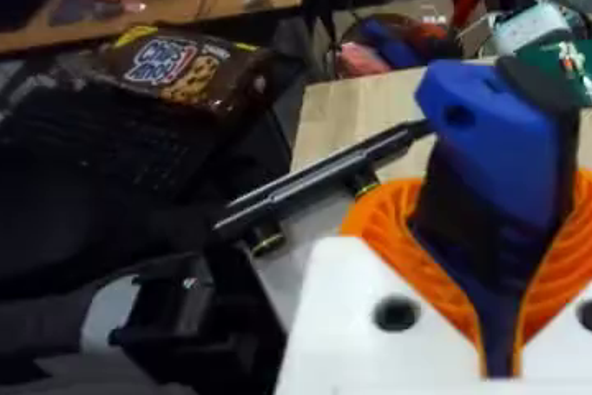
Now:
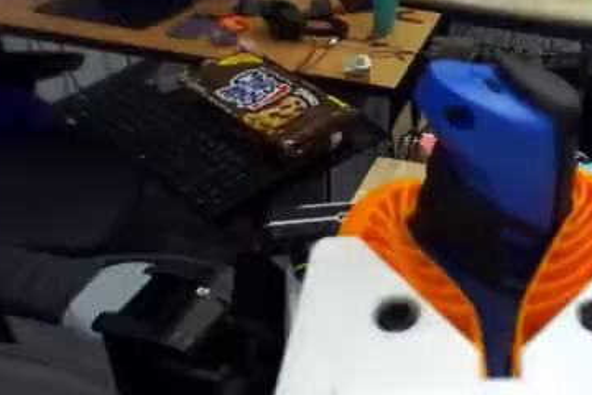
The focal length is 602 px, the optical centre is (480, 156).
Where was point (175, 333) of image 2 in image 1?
[180, 325]
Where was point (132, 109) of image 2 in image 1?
[52, 120]
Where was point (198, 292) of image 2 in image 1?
[185, 285]
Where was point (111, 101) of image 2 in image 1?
[27, 119]
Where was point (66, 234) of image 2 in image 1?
[49, 249]
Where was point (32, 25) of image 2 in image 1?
out of view
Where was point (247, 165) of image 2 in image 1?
[186, 137]
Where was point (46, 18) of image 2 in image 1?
out of view
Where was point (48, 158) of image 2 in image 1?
out of view
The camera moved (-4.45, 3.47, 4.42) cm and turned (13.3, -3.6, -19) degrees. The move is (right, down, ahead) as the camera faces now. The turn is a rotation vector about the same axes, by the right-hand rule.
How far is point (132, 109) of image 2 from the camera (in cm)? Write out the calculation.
In image 1: (52, 120)
Lens distortion: small
With the camera's turn undone = (52, 120) rotated by (-13.3, 3.6, 19) degrees = (121, 131)
Disparity in y = 131 - 109 = 22 px
Pixels from centre = 131 - 156 = -25 px
Depth = (focal length · move down - pixels from centre · move ahead) / disparity = (602 · 3.47 - (-25) · 4.42) / 22 = (2088.94 - (-110.5)) / 22 = 2199.44 / 22 = 100.0 cm
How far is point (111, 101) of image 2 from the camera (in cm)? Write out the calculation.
In image 1: (27, 119)
Lens distortion: small
With the camera's turn undone = (27, 119) rotated by (-13.3, 3.6, 19) degrees = (101, 123)
Disparity in y = 123 - 101 = 22 px
Pixels from centre = 123 - 156 = -33 px
Depth = (focal length · move down - pixels from centre · move ahead) / disparity = (602 · 3.47 - (-33) · 4.42) / 22 = (2088.94 - (-145.86)) / 22 = 2234.8 / 22 = 101.6 cm
